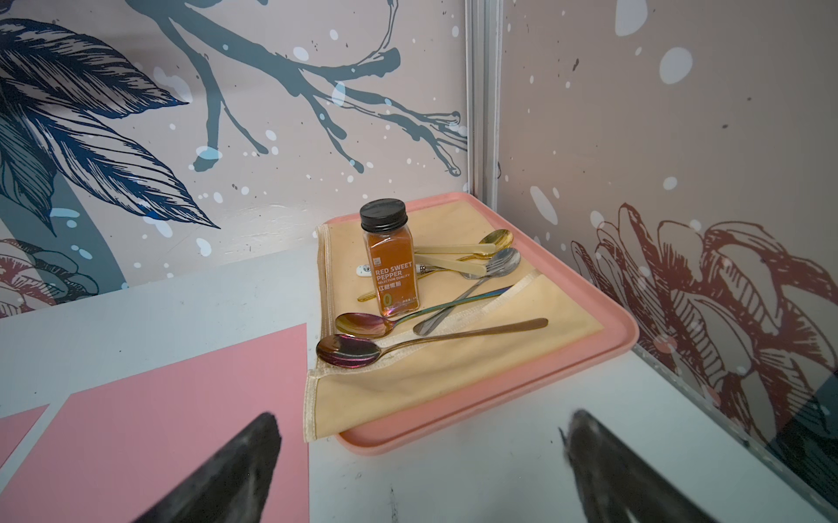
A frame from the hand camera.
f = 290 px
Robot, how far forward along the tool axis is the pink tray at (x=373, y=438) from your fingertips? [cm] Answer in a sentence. Along the tool axis, the pink tray at (x=373, y=438) sits beyond the tool tip by 6.7 centimeters.
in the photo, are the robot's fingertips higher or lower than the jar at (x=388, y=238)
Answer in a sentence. The robot's fingertips are lower in the photo.
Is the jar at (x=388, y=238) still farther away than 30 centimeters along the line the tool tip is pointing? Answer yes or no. No.
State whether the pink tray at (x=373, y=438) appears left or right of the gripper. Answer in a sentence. Measured against the claw, the pink tray at (x=373, y=438) lies left.
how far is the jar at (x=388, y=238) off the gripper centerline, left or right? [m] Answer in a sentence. Seen from the wrist camera, the jar at (x=388, y=238) is offset from the fingertips by 0.030 meters to the left.
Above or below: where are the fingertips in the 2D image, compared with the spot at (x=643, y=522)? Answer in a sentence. In the 2D image, the fingertips are above the spot at (x=643, y=522).
